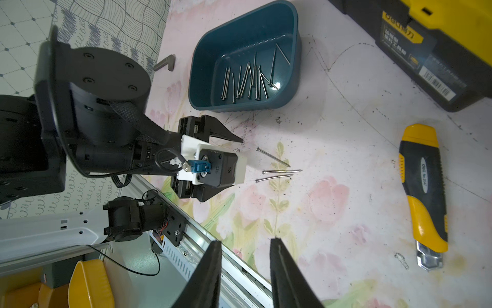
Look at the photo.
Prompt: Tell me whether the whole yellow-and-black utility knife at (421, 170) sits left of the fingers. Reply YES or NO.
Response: NO

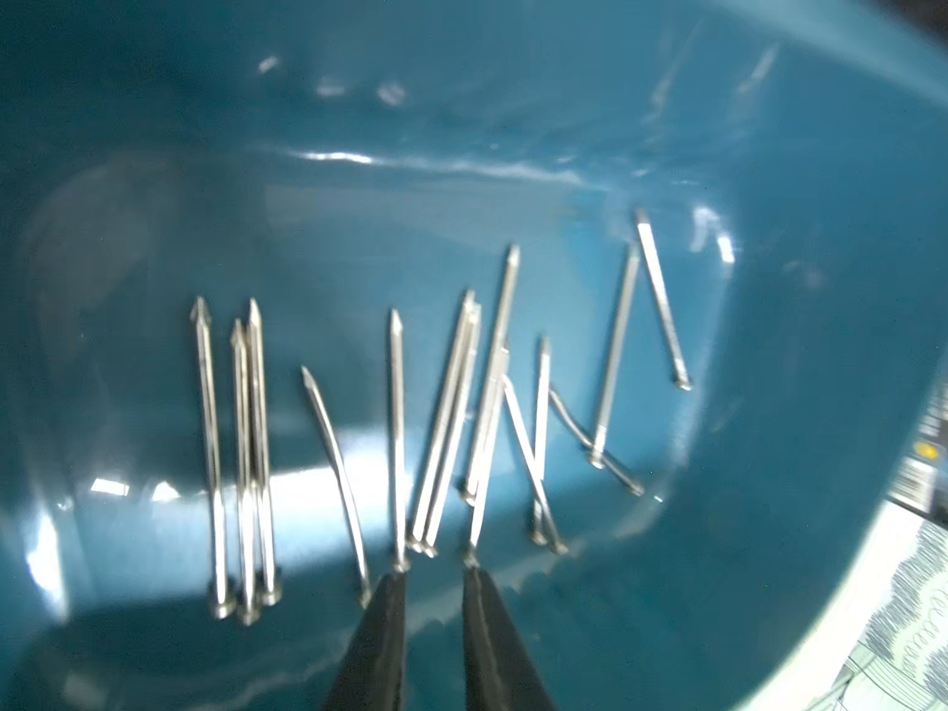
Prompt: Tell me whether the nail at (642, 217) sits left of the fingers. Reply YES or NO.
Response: NO

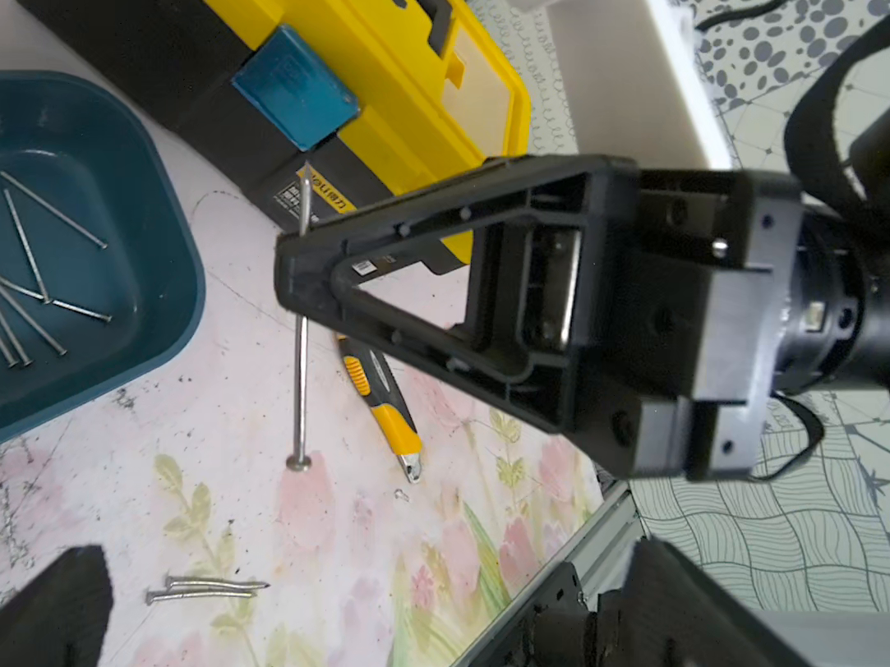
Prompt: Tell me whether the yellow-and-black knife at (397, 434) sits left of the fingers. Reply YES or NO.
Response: NO

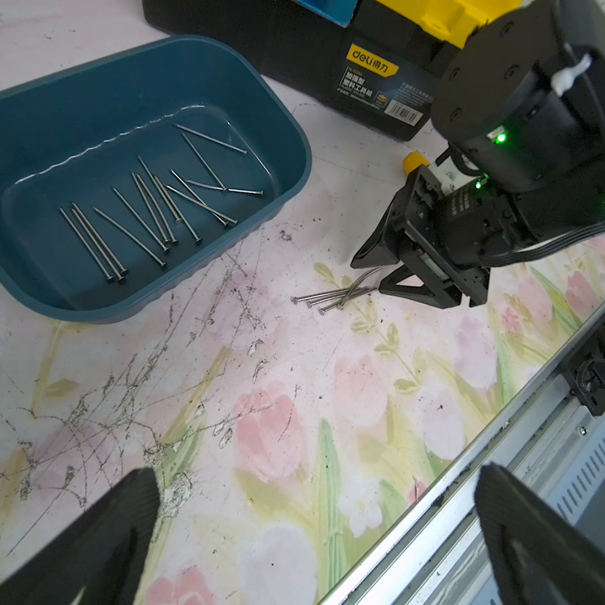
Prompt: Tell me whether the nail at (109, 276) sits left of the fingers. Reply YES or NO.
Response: YES

